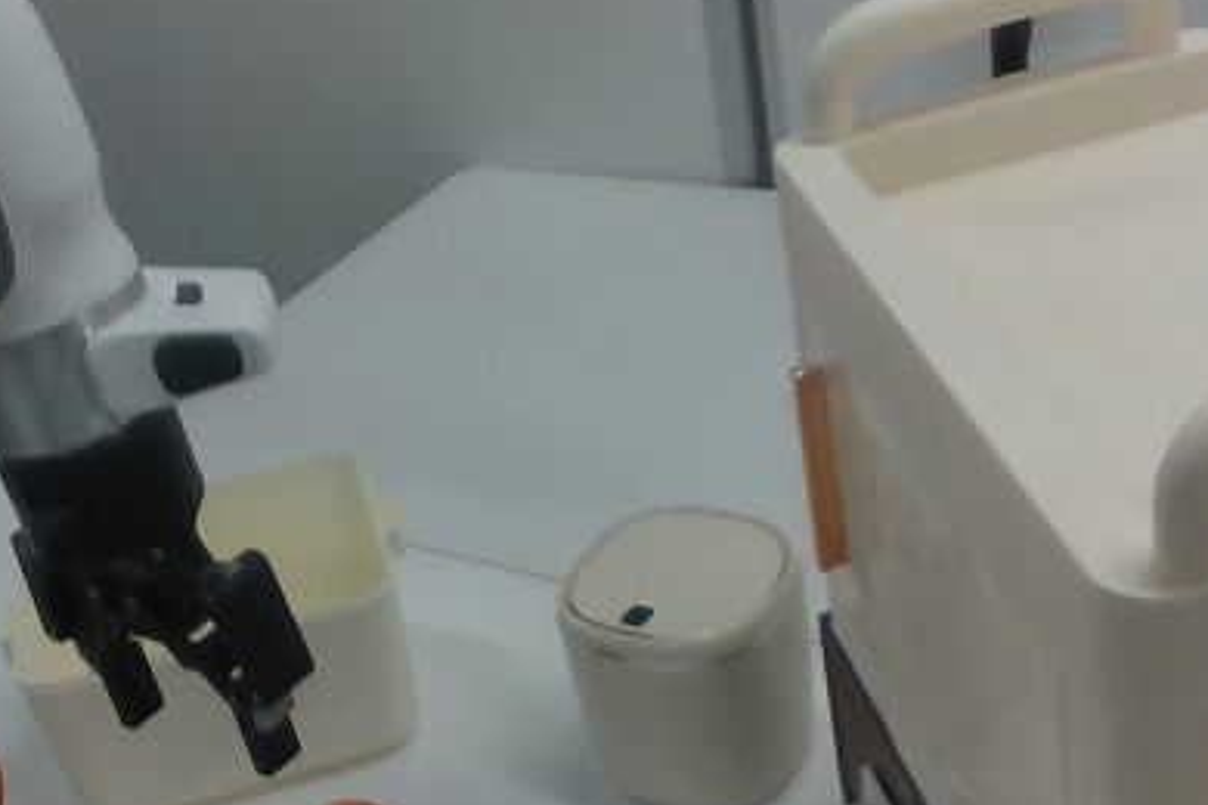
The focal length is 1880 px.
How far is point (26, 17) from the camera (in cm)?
65.7
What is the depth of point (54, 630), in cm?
83.2
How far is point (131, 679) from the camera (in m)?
0.84
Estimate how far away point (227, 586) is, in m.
0.72
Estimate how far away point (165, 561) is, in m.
0.74
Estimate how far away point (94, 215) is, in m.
0.69
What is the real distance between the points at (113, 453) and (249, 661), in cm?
9.6
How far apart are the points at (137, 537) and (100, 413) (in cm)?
5.7
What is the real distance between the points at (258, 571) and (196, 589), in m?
0.03
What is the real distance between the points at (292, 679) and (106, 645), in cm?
11.9
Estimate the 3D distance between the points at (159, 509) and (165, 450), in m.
0.02
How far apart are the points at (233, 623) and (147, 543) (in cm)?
4.7
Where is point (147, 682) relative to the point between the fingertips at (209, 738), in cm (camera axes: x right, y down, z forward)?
-3.1, -2.2, 2.6
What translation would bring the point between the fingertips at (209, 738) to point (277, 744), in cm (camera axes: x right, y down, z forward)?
3.3, -0.3, -4.9
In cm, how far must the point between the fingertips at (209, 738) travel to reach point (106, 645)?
6.1
